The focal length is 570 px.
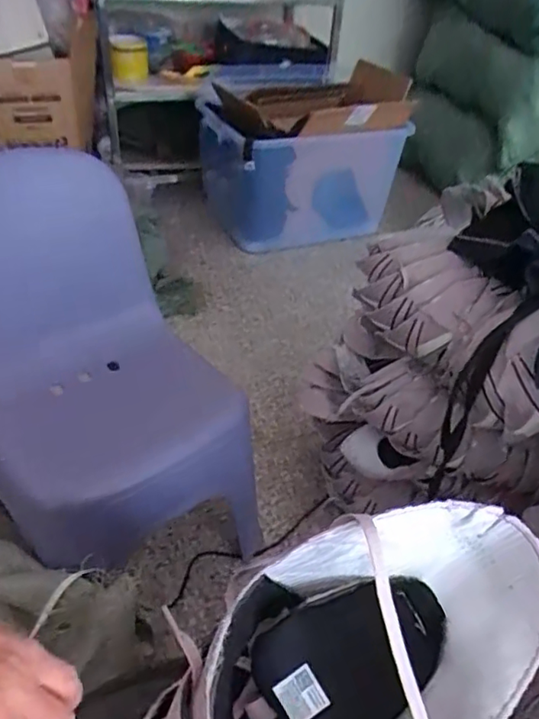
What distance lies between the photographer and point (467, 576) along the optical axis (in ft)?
1.163

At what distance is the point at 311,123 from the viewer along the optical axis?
56.57 inches

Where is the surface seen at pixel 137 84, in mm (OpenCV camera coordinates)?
(-378, -785, 1618)

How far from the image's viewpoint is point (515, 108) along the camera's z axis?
5.715 ft

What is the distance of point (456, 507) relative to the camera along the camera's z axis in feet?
1.141

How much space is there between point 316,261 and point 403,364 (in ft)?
2.909

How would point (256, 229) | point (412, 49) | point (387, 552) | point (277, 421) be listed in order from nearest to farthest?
point (387, 552) → point (277, 421) → point (256, 229) → point (412, 49)

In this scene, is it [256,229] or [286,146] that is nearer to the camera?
[286,146]

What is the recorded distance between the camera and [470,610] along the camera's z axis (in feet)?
1.128

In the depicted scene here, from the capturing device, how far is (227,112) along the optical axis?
1.631 meters

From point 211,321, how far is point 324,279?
0.341 metres

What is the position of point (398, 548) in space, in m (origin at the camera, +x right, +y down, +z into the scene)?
(0.080, 0.117, 0.350)

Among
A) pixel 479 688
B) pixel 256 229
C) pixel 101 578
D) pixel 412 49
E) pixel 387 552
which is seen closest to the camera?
pixel 479 688

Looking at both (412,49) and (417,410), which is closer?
(417,410)

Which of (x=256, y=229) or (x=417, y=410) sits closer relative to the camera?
(x=417, y=410)

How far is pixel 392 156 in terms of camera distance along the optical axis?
1625 mm

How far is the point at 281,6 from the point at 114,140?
0.647 meters

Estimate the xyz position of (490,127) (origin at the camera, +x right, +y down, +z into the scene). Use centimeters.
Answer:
(70.2, -73.6, 180.2)

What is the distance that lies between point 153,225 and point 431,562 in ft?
4.486

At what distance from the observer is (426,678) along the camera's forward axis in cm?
33.7

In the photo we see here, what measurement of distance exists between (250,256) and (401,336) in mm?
974

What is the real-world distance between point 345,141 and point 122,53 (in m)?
0.738

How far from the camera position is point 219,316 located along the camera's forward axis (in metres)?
1.462
